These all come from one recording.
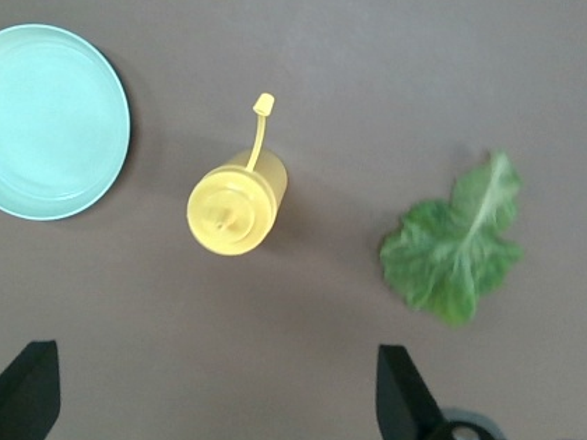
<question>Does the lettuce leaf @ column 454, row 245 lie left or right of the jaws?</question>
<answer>right</answer>
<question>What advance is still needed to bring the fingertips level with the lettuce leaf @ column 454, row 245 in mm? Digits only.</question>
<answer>340</answer>
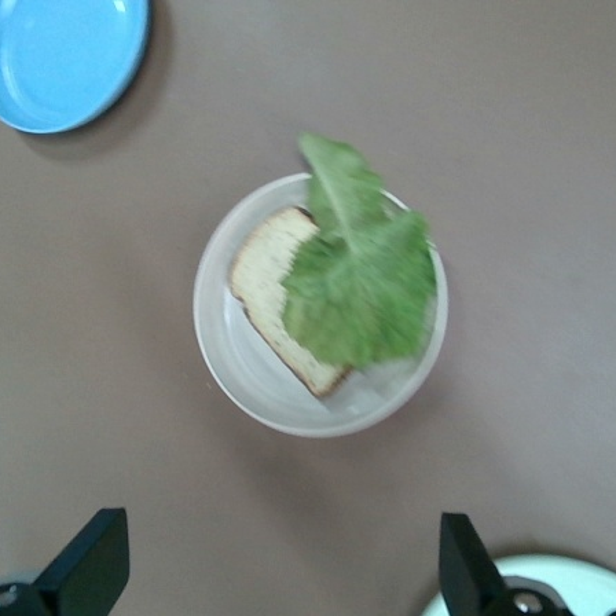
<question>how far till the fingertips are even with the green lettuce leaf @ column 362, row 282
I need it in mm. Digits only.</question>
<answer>193</answer>
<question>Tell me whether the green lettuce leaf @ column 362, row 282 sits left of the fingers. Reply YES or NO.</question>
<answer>NO</answer>
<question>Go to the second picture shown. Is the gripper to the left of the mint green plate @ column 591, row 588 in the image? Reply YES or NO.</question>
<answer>YES</answer>
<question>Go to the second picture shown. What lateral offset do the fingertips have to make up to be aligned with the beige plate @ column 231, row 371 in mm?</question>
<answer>60 left</answer>
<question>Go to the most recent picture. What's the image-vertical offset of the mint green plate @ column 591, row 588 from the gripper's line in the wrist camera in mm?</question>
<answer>127 down</answer>
